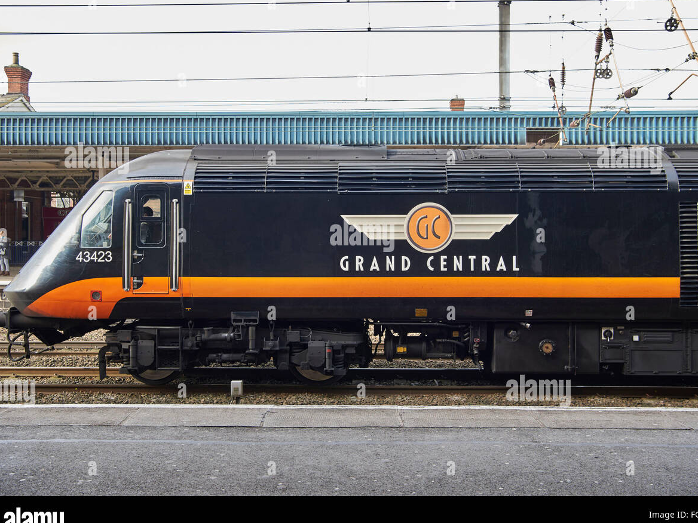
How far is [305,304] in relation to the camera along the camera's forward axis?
8357 mm

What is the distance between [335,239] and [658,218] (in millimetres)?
4483

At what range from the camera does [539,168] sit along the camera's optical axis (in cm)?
853

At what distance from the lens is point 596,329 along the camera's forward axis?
28.0ft

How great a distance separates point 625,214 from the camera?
833cm

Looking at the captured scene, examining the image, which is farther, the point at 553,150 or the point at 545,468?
the point at 553,150

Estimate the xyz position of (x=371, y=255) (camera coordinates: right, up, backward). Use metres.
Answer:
(0.31, 0.08, -8.32)

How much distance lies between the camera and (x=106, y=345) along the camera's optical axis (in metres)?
8.77

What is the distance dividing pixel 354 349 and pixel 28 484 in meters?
4.48

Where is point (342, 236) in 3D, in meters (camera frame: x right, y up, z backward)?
(-0.09, 0.35, -8.35)

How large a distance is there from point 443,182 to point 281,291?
2703 mm

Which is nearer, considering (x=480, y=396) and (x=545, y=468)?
(x=545, y=468)

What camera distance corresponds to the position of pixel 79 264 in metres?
8.36

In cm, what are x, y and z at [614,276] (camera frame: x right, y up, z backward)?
(365, -21, -824)

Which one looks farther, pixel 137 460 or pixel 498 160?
pixel 498 160

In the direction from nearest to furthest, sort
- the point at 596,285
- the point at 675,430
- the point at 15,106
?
the point at 675,430, the point at 596,285, the point at 15,106

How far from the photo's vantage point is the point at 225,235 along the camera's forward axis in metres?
8.38

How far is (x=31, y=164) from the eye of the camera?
68.6ft

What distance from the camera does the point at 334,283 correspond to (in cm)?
831

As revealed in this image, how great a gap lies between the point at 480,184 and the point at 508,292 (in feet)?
5.07

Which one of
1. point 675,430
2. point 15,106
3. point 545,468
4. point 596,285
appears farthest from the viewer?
point 15,106

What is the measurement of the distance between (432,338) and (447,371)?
138cm

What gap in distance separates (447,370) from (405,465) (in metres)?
4.45
